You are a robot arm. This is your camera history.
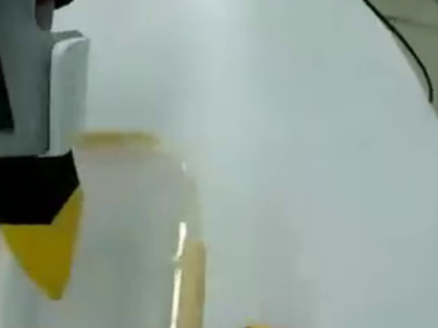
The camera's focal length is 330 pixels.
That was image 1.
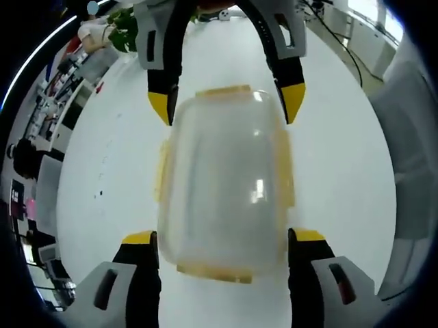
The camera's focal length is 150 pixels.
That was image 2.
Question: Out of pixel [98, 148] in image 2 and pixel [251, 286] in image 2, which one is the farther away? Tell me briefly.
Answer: Pixel [98, 148] in image 2.

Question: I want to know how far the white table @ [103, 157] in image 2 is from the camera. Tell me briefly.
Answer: Around 27.2 cm.

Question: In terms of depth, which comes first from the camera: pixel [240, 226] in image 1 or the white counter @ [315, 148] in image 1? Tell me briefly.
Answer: pixel [240, 226] in image 1

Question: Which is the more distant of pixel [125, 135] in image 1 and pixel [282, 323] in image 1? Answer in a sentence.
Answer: The more distant is pixel [125, 135] in image 1.

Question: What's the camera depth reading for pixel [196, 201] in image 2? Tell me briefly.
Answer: Depth: 18.0 cm.

